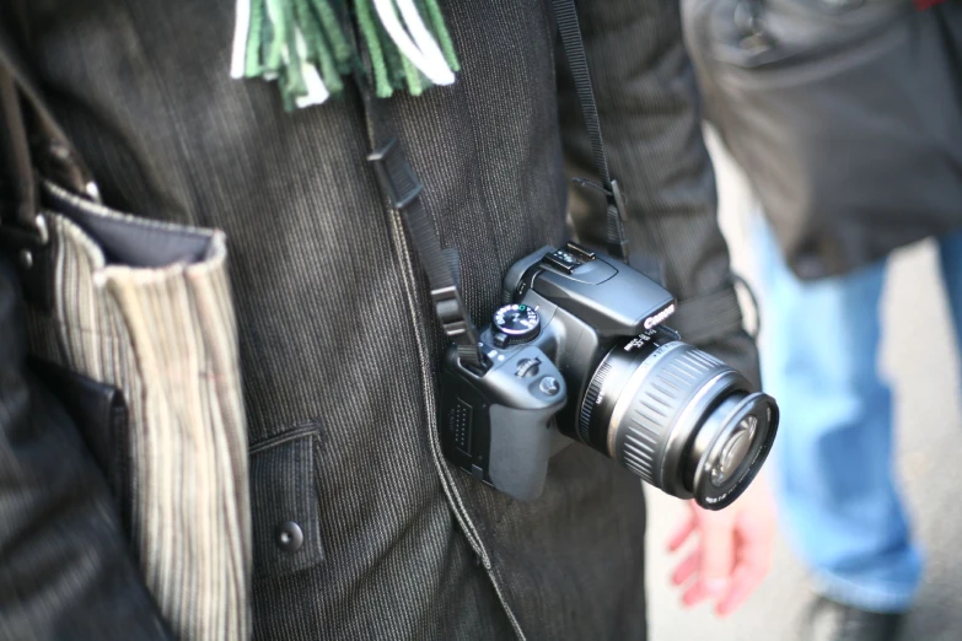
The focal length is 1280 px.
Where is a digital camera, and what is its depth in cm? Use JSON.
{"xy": [600, 386], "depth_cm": 58.6}
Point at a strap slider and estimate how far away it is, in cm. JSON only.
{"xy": [394, 174], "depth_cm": 50.1}
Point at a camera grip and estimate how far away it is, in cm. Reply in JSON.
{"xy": [520, 450], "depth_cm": 54.5}
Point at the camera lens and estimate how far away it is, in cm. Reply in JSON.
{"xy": [677, 418], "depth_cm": 57.0}
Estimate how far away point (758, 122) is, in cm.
75.6
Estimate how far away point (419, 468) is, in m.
0.55
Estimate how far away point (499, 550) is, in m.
0.58
